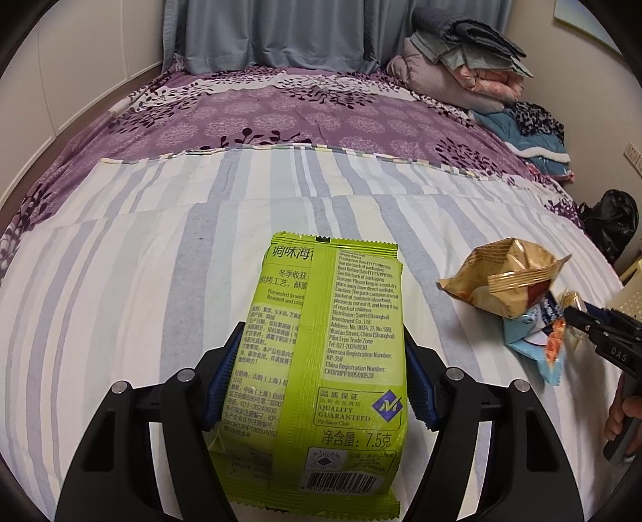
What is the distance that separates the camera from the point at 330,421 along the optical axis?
6.7cm

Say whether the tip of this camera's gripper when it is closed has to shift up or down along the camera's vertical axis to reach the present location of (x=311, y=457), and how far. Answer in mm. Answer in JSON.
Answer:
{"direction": "down", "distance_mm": 27}

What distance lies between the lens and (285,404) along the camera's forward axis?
71mm

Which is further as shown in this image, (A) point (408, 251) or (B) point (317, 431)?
(A) point (408, 251)

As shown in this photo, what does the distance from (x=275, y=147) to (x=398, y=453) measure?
44.0cm

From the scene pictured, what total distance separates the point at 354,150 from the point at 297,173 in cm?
15.3

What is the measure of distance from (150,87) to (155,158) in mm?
659

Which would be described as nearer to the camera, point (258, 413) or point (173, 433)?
point (173, 433)

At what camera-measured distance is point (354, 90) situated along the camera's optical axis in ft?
2.41

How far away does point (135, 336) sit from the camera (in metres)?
0.13

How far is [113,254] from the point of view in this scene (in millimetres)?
170

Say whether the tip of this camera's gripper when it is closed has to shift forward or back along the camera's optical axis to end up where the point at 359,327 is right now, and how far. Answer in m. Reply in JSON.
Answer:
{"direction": "back", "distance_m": 0.040}

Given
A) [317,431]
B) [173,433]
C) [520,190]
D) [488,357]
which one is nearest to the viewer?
[173,433]

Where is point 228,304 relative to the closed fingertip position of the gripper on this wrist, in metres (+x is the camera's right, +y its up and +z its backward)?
(-0.059, 0.007, -0.025)

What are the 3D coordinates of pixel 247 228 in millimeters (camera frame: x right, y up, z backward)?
(-61, 30, -207)

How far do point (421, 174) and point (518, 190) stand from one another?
15.15 inches

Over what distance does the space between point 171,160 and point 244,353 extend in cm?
40.7

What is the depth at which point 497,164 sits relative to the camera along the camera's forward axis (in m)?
0.58

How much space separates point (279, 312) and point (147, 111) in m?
0.81

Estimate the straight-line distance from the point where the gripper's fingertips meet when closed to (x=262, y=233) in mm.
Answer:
105

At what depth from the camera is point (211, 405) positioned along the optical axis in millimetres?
62

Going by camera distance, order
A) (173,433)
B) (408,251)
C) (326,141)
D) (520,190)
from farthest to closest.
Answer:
(520,190) > (326,141) > (408,251) > (173,433)

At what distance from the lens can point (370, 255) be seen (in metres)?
0.11

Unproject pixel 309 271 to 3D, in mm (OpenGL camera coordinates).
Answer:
(-4, -4, -105)

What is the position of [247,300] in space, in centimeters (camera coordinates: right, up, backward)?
(-4.7, -2.5, -15.9)

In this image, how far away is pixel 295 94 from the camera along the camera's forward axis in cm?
61.6

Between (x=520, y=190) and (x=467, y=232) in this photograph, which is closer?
(x=467, y=232)
